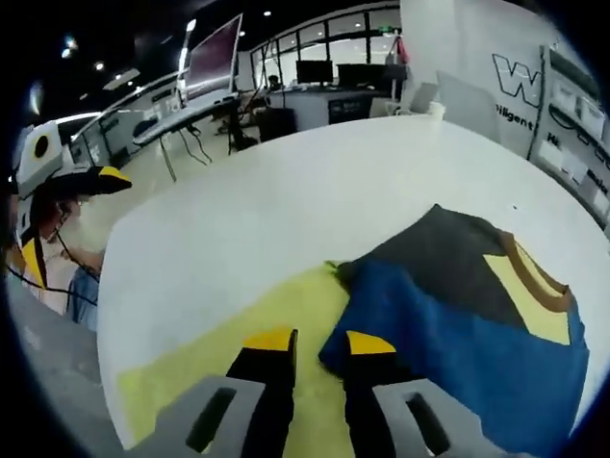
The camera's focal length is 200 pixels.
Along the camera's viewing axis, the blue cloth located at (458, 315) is 11 centimetres out.
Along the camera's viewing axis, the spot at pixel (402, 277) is 13 centimetres out.
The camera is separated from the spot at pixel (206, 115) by 39 centimetres.
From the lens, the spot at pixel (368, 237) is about 19 centimetres away.
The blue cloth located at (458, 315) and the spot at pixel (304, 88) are 245 centimetres apart.
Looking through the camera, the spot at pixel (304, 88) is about 191 centimetres away.
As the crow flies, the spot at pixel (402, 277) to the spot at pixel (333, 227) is 9 centimetres.
